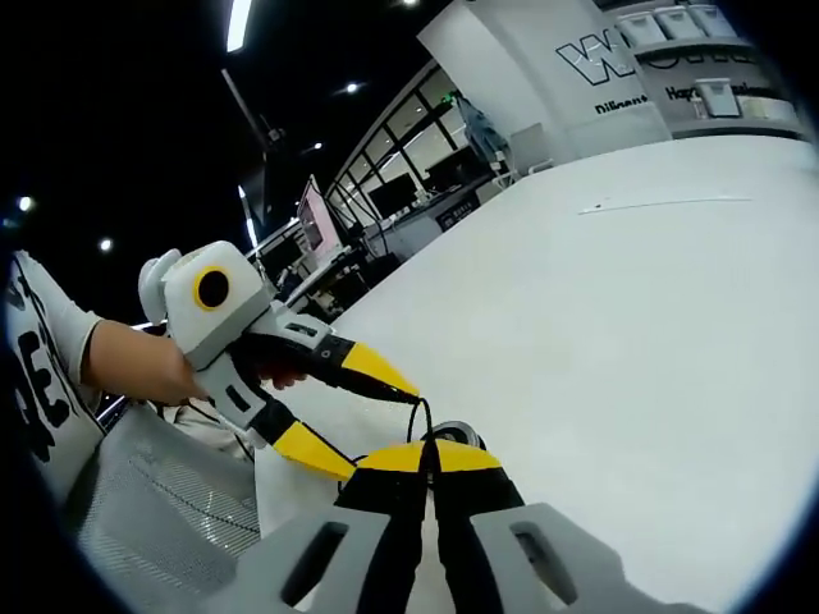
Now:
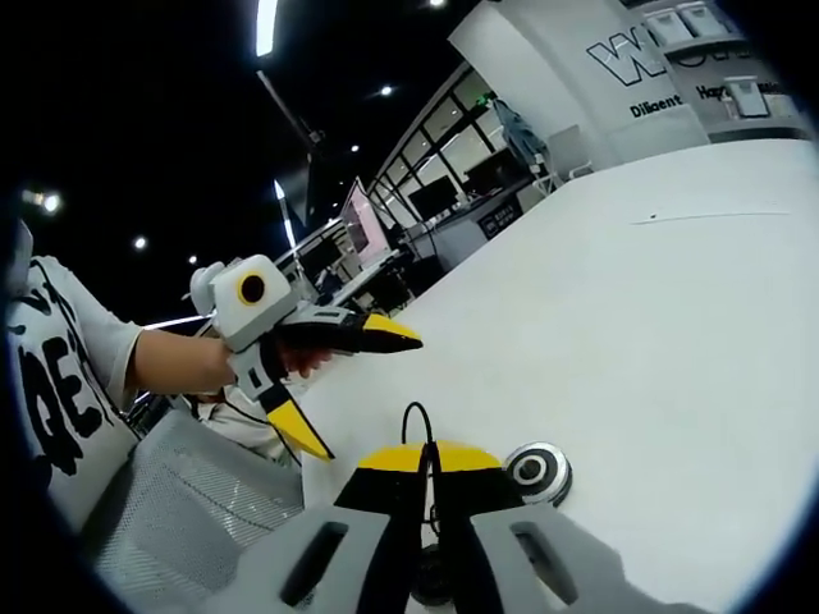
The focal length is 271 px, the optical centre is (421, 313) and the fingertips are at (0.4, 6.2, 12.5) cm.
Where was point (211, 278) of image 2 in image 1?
[163, 273]
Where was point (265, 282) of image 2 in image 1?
[229, 278]
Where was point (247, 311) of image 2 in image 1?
[208, 318]
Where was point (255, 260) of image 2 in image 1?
[216, 249]
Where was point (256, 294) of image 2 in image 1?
[218, 296]
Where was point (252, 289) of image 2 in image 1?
[212, 291]
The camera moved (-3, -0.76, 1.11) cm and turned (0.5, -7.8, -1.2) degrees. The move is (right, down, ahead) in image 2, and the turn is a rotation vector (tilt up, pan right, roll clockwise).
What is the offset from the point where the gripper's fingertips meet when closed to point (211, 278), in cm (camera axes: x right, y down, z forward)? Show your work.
In image 1: (163, 273)
Lens distortion: too large to triangulate
Estimated depth ≈ 18.8 cm
Right of the camera ≈ -18.8 cm
Down from the camera ≈ -3.2 cm
Offset = (right, down, depth) - fingertips = (-18.8, -3.2, 18.8) - (0.4, 6.2, 12.5) = (-19.2, -9.4, 6.3) cm
If I closed now, would that point be between the fingertips? no
